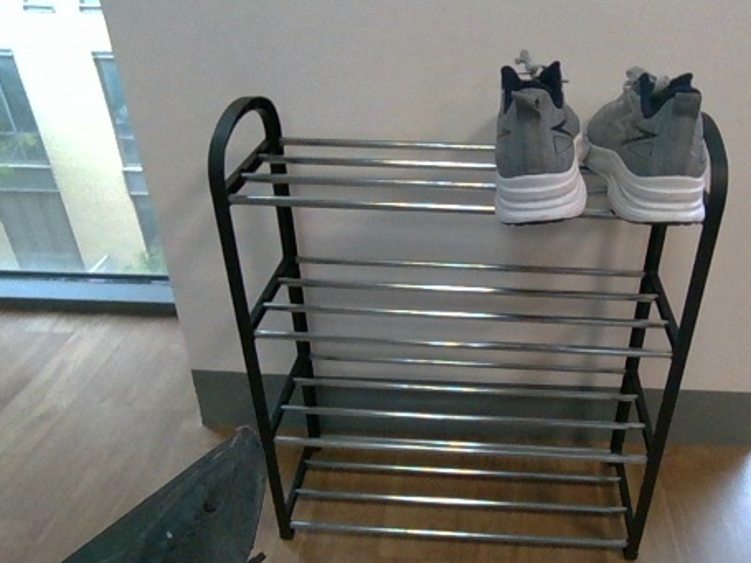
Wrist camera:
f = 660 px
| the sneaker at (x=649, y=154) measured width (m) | 0.106 |
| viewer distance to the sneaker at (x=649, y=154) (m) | 0.568 |
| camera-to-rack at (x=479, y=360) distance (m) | 0.916 |
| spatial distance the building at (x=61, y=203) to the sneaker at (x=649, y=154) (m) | 1.289 |
